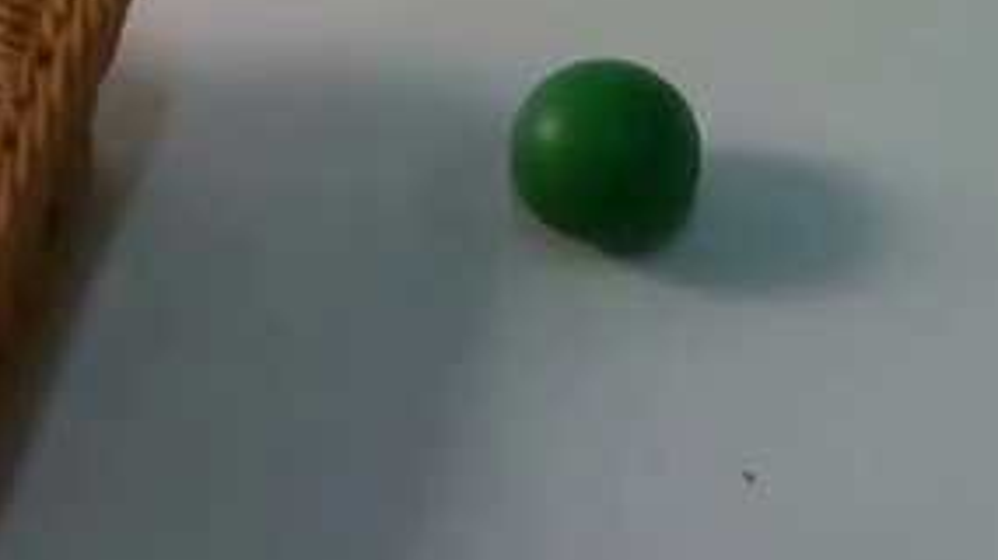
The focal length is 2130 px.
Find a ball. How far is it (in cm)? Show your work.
Position in the image: (607, 155)
Opposite edges: (516, 114), (693, 188)
Apparent size = √((693 - 516)² + (188 - 114)²) = 192 px
Actual size ≈ 4.4 cm
Distance = focal length × actual size / apparent size = 2130 × 4.4 / 192 = 48.8 cm
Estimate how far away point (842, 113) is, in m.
0.53
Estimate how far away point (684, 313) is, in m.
0.49
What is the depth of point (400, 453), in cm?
46.7
